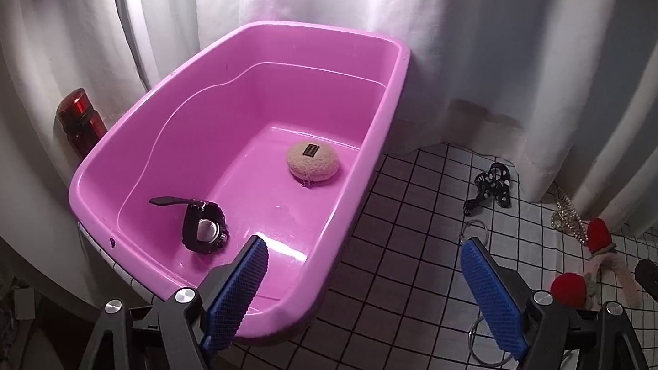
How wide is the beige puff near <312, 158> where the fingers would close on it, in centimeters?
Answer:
7.1 centimeters.
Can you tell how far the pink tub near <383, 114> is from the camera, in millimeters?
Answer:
222 millimeters.
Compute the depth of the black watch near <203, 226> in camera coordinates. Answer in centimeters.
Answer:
29.1 centimeters.
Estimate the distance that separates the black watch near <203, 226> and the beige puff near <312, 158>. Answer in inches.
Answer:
6.8 inches.
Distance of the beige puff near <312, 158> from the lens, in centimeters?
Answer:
37.5 centimeters.
